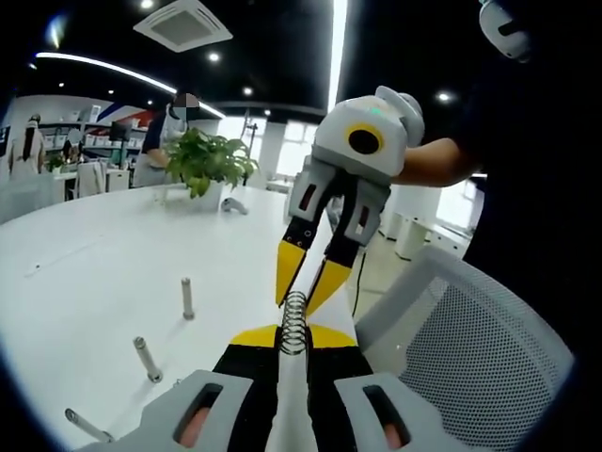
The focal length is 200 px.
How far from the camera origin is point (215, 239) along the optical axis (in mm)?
483

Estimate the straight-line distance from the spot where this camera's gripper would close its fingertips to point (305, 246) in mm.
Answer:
58

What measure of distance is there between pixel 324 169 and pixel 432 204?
477.7cm

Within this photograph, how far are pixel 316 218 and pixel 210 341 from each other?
18.2 centimetres

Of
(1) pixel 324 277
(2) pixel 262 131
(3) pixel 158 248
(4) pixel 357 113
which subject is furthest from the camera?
(2) pixel 262 131

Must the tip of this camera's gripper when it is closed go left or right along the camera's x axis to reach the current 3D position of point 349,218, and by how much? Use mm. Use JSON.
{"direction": "right", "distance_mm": 39}

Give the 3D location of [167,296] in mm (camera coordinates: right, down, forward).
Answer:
(-191, 92, 237)

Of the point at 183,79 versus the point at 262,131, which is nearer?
the point at 183,79

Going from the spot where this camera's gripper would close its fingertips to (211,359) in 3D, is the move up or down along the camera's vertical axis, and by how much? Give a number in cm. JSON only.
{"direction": "down", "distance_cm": 7.5}

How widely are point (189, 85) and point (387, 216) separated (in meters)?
5.744

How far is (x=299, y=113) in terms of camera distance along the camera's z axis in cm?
427.0

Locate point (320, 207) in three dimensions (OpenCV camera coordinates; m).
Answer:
(0.019, -0.021, 0.164)

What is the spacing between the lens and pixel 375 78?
231.5 cm

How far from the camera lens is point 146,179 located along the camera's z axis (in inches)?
42.16

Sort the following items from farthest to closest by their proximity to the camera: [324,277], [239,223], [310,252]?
[239,223] → [310,252] → [324,277]

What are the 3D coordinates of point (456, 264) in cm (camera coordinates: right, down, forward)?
(20.1, 3.9, 18.9)

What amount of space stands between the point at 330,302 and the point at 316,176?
23.4 cm

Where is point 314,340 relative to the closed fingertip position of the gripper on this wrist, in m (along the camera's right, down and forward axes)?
(0.005, -0.007, -0.030)

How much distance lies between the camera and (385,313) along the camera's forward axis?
0.256m

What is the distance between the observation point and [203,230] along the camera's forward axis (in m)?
0.527

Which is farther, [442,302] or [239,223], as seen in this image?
[239,223]

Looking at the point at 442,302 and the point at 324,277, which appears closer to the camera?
the point at 324,277

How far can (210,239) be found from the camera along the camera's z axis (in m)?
0.475

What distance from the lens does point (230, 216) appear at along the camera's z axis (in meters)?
0.731

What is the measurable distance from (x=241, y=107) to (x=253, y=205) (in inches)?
180.53

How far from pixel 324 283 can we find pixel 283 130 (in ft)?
17.026

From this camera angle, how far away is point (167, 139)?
1022mm
